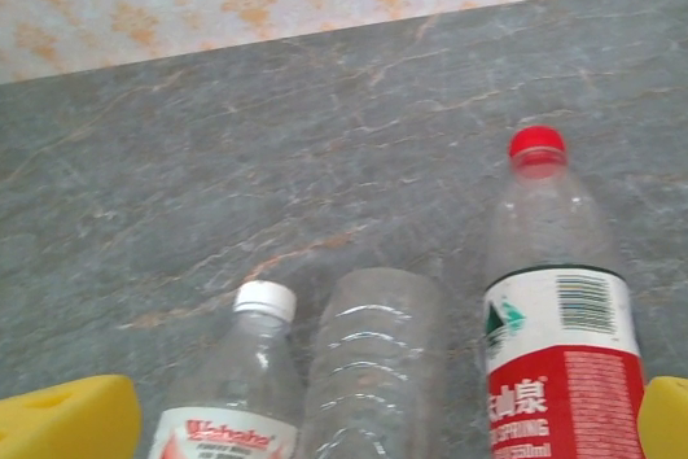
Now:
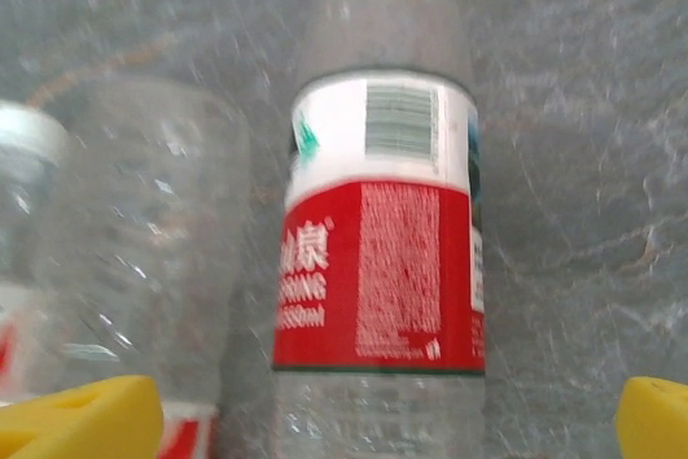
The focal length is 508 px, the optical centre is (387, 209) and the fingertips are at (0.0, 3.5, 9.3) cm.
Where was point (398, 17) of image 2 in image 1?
[565, 226]
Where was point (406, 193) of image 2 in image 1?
[598, 356]
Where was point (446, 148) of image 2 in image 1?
[620, 322]
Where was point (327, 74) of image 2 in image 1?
[523, 269]
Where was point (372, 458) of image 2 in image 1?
out of view
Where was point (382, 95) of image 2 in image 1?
[569, 284]
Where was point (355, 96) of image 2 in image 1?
[549, 285]
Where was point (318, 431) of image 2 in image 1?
out of view
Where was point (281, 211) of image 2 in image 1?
[474, 370]
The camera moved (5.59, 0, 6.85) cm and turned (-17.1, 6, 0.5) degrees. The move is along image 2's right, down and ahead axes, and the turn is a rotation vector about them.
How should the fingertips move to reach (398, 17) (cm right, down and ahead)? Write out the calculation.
Match in image 1: (565, 226)
Lens distortion: small
Corrected for the turn = (565, 226) rotated by (17.1, -6, -0.5) degrees = (511, 72)
Disparity in x = 511 - 398 = 113 px
Pixels from centre = 511 - 387 = 124 px
Depth = (focal length × move right - pixels from centre × move ahead) / disparity = (508 × 5.59 - 124 × 6.85) / 113 = (2839.72 - 849.4) / 113 = 1990.32 / 113 = 17.6 cm
Right of the camera = (x - centre x) × depth / focal length = (398 - 387) × 17.6 / 508 = 0.4 cm
Down from the camera = (y - centre y) × depth / focal length = (17 - 209) × 17.6 / 508 = -6.7 cm
Offset = (right, down, depth) - fingertips = (0.4, -6.7, 17.6) - (0.0, 3.5, 9.3) = (0.4, -10.2, 8.3) cm
Would the fingertips close on that exact spot? no
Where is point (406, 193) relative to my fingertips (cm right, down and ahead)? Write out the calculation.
Match in image 1: (598, 356)
Lens distortion: small
Corrected for the turn = (598, 356) rotated by (17.1, -6, -0.5) degrees = (532, 197)
Disparity in x = 532 - 406 = 126 px
Pixels from centre = 532 - 387 = 145 px
Depth = (focal length × move right - pixels from centre × move ahead) / disparity = (508 × 5.59 - 145 × 6.85) / 126 = (2839.72 - 993.25) / 126 = 1846.47 / 126 = 14.7 cm
Right of the camera = (x - centre x) × depth / focal length = (406 - 387) × 14.7 / 508 = 0.5 cm
Down from the camera = (y - centre y) × depth / focal length = (193 - 209) × 14.7 / 508 = -0.5 cm
Offset = (right, down, depth) - fingertips = (0.5, -0.5, 14.7) - (0.0, 3.5, 9.3) = (0.5, -4.0, 5.4) cm
Would the fingertips close on that exact spot? no
